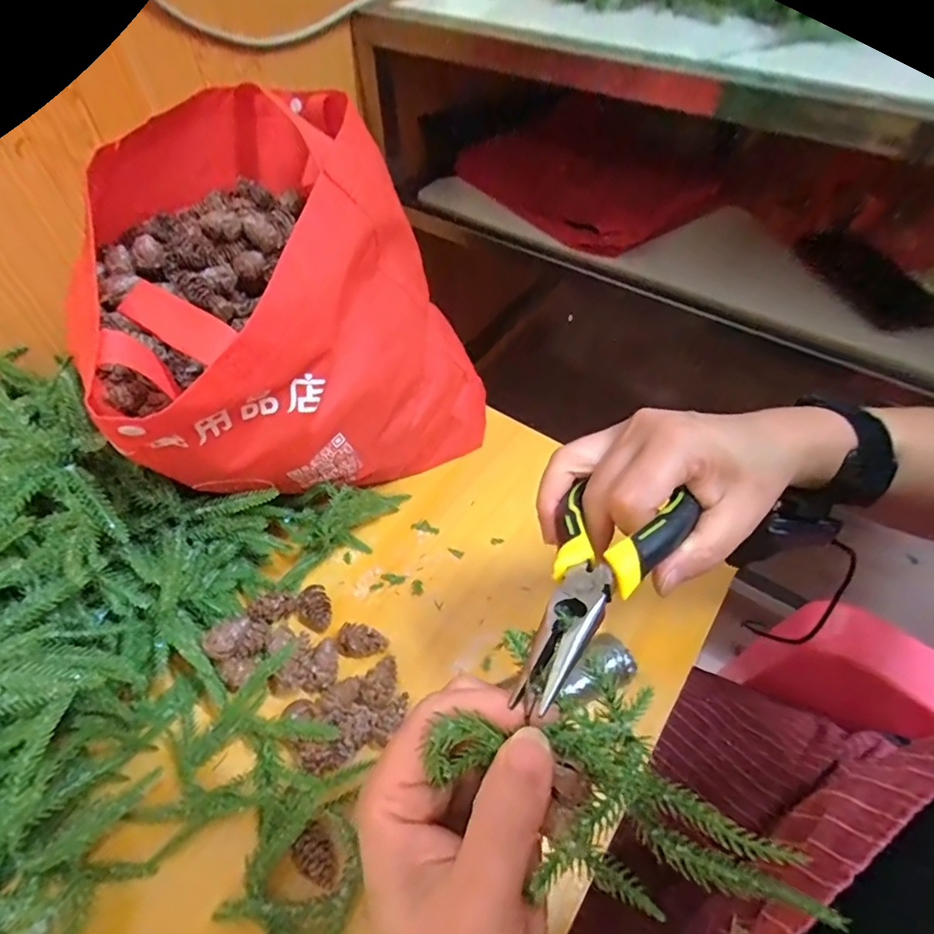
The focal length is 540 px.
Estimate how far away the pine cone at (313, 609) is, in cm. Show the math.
Opposite edges: (315, 584), (315, 632)
Actual span across the line of sight ≈ 3.7 cm
Apparent span = 632 − 584 = 48 px
Distance from the camera = focal length × actual span / apparent span = 540 × 3.7 / 48 = 41.6 cm
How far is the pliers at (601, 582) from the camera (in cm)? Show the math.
Opposite edges: (686, 488), (510, 706)
Actual span across the line of sight ≈ 11.0 cm
Apparent span = √((686 − 510)² + (706 − 488)²) = 280 px
Distance from the camera = focal length × actual span / apparent span = 540 × 11.0 / 280 = 21.2 cm
